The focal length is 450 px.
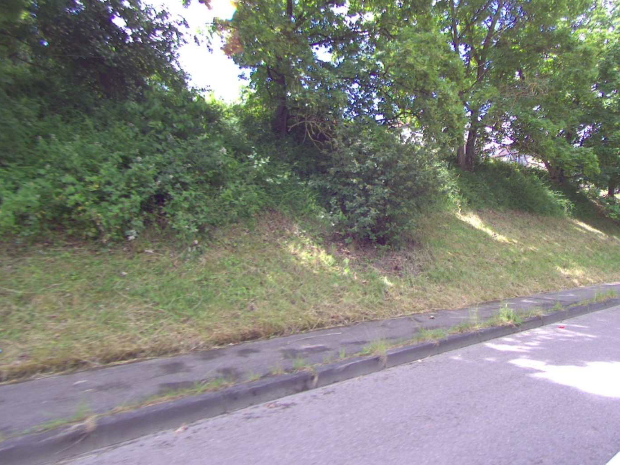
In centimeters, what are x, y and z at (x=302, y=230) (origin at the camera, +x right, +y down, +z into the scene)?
(-16, -4, 990)

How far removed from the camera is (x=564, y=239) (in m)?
16.7

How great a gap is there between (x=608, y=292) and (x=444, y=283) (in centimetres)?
385

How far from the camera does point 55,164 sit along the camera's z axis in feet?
23.8

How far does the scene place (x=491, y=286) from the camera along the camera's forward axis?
9.90 m

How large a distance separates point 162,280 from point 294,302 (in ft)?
6.64

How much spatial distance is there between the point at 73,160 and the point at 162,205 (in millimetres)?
1480

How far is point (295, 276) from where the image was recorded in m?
7.98

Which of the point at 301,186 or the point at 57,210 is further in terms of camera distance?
the point at 301,186

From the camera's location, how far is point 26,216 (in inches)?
270

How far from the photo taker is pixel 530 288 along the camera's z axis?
1046 centimetres

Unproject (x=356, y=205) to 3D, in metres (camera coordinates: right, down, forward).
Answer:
(1.18, -0.65, 11.19)

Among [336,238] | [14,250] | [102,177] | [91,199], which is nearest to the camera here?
[14,250]

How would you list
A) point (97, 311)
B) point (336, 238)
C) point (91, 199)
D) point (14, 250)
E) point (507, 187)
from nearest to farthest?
point (97, 311) → point (14, 250) → point (91, 199) → point (336, 238) → point (507, 187)

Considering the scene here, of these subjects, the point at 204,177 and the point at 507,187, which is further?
the point at 507,187

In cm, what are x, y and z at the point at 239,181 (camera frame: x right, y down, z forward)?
(-154, -108, 986)

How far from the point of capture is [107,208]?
7039 millimetres

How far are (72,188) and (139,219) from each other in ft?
4.72

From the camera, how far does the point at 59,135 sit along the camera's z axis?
8392 millimetres

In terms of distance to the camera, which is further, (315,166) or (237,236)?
(315,166)

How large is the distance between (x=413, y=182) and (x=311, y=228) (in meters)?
2.59

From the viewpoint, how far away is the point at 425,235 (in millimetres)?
12443

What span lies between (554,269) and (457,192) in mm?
5109
